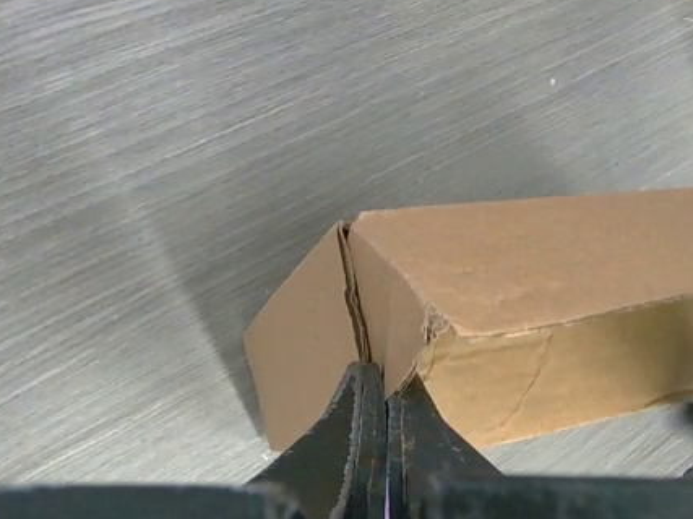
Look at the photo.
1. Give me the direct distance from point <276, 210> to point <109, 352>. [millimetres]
106 mm
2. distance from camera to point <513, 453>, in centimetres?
38.0 cm
